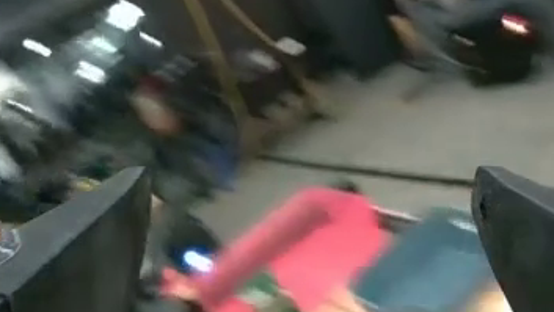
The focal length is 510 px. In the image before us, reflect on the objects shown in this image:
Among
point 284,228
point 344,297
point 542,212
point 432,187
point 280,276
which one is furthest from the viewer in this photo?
point 432,187

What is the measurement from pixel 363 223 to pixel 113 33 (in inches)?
126.66

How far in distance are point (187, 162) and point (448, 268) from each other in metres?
3.23

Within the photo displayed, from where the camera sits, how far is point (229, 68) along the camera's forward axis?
370.9 centimetres

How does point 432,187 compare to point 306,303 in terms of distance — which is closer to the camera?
point 306,303

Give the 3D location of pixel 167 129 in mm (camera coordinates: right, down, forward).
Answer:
(-773, -191, 3597)

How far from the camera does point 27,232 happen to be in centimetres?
7.6

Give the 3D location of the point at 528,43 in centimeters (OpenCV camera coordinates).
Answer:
(155.9, -70.1, 311.3)

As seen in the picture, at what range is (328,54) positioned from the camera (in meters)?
4.18

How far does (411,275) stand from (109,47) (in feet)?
10.89

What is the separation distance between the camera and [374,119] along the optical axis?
13.229 feet

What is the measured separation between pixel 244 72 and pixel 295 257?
3.06 meters

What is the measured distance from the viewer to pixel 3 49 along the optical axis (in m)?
3.29

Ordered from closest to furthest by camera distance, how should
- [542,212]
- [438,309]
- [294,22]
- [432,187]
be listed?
[542,212], [438,309], [432,187], [294,22]

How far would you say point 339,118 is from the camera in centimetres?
439.9

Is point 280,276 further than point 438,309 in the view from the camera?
Yes

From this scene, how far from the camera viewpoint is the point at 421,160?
299.6 cm

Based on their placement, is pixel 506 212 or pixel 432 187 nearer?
pixel 506 212

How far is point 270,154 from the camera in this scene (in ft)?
13.75

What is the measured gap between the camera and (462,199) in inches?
96.02

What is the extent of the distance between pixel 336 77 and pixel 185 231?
2.52 metres

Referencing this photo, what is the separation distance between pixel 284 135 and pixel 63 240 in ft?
14.03

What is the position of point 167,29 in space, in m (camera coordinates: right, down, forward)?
(-0.804, -0.931, 3.672)
